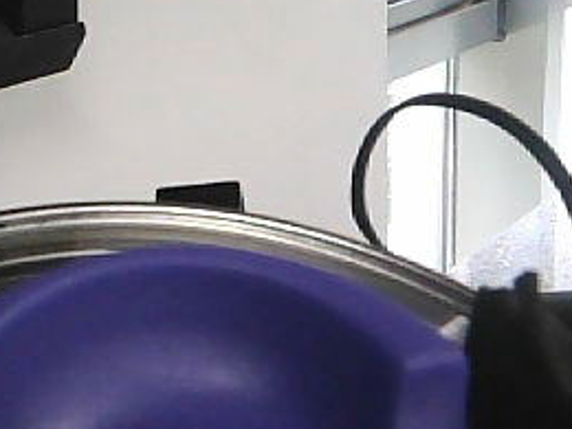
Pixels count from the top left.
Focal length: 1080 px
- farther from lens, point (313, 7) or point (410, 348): point (313, 7)
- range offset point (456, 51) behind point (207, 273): 1.531 m
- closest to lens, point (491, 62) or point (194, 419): point (194, 419)
